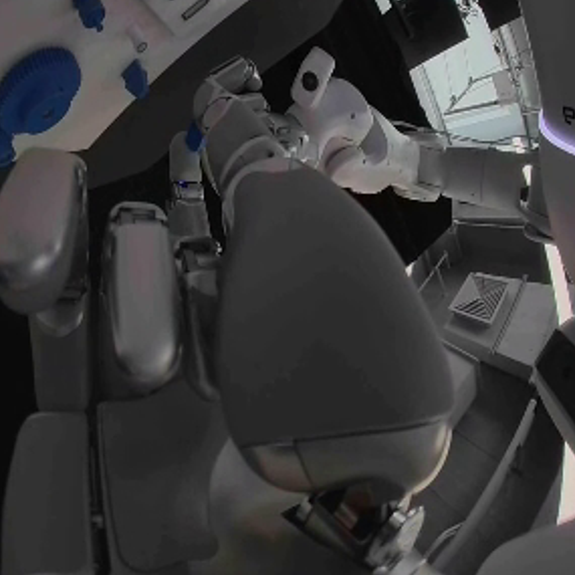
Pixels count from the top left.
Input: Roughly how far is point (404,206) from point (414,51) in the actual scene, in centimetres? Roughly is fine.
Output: about 74 centimetres
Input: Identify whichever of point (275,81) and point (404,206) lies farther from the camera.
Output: point (404,206)
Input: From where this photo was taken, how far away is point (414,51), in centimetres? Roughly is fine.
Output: about 124 centimetres
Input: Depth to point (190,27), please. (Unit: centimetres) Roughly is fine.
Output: about 17 centimetres
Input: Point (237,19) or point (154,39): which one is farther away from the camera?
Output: point (237,19)
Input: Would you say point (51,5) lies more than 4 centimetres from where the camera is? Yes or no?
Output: yes
